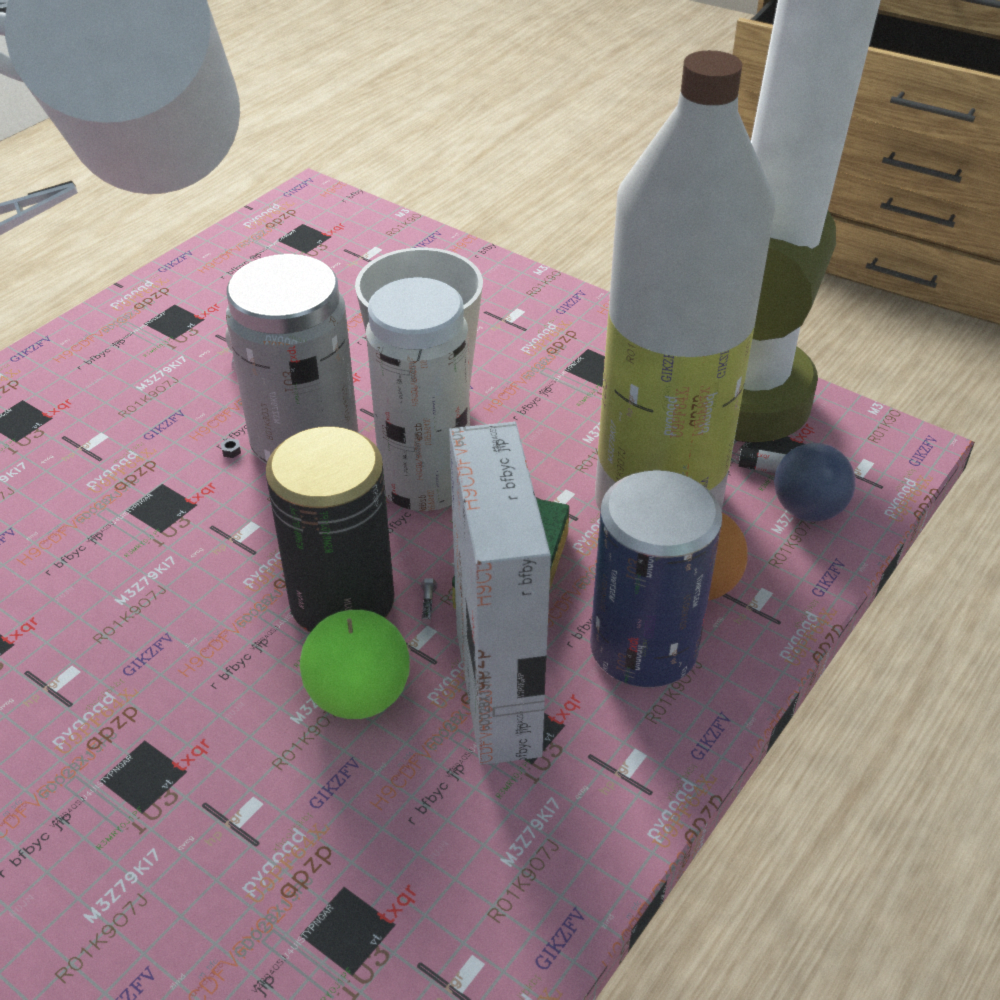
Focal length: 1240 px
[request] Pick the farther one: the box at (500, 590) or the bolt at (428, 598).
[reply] the bolt
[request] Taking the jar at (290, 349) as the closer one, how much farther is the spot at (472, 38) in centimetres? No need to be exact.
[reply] 256 centimeters
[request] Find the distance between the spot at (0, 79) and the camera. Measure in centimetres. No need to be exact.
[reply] 287 centimeters
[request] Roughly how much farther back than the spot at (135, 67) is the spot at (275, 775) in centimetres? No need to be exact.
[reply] 14 centimeters
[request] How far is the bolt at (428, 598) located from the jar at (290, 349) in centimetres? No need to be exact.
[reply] 18 centimeters
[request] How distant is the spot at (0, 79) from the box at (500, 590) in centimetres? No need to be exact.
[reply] 275 centimeters
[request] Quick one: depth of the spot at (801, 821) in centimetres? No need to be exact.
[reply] 164 centimeters
